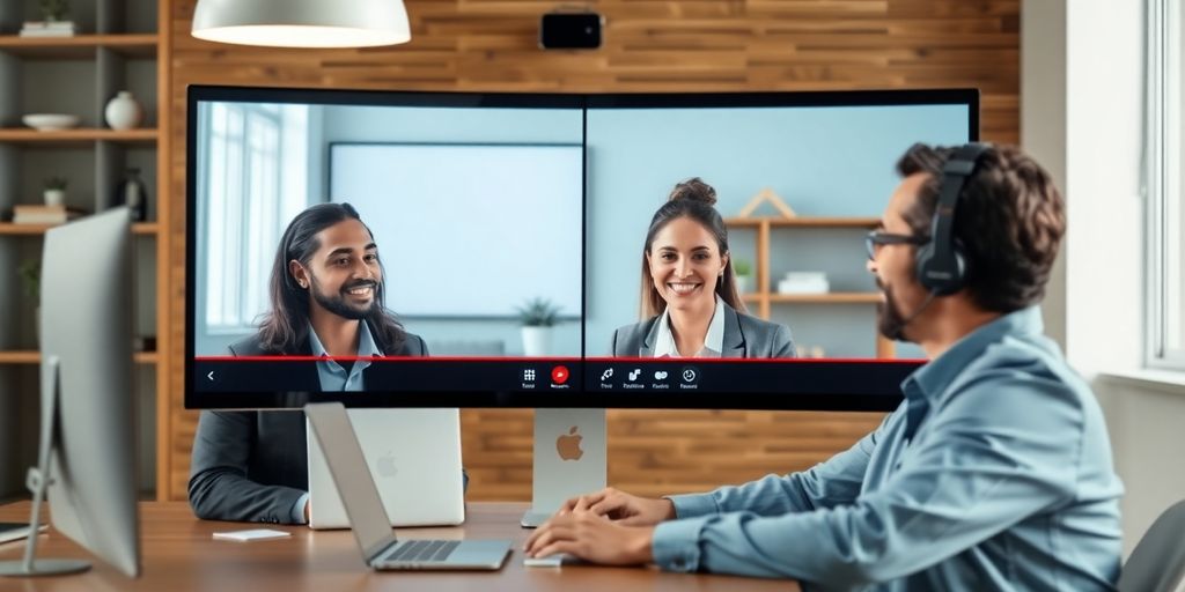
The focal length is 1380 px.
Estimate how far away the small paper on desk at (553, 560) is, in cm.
182.1
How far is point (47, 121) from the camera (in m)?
5.676
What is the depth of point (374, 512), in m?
1.869
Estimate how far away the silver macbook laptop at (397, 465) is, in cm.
222.7
